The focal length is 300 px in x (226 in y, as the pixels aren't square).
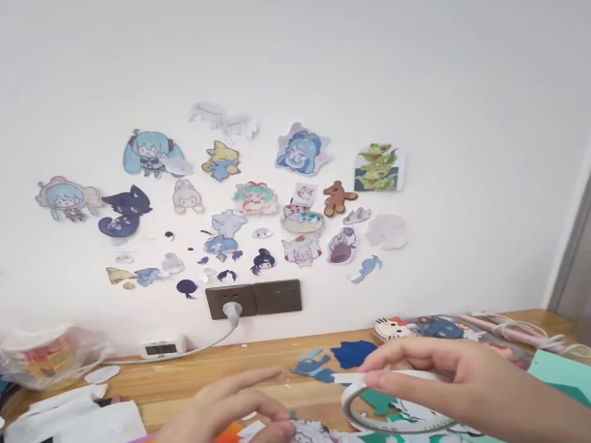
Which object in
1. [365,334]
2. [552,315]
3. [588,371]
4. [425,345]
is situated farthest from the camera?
[552,315]

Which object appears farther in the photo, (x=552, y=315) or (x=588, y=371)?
(x=552, y=315)

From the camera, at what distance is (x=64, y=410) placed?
13.14 inches

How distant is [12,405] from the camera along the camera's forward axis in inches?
14.60

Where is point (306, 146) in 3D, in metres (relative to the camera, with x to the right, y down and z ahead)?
(0.013, -0.146, 0.504)

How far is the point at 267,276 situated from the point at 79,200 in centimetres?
33.6

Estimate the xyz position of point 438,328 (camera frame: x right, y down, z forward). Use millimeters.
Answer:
(247, 247, 518)

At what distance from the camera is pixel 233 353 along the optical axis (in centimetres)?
51.4

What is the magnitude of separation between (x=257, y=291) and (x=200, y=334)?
0.159m

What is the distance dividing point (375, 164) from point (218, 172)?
0.818 ft

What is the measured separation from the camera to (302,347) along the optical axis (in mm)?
533

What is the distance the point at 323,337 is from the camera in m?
0.565

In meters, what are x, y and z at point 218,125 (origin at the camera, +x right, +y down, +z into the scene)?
(-0.113, -0.178, 0.470)

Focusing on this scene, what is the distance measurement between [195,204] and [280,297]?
0.868ft

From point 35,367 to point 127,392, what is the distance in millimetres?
151

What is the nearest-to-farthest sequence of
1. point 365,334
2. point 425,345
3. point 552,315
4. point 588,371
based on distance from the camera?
1. point 425,345
2. point 588,371
3. point 365,334
4. point 552,315

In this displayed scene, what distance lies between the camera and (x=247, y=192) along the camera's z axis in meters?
0.500

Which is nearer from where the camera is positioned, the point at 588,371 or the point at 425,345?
the point at 425,345

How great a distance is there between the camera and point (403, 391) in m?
0.164

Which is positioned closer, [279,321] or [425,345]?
[425,345]

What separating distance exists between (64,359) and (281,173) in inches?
21.02

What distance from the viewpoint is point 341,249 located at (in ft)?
1.813

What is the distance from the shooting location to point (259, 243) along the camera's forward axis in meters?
0.519
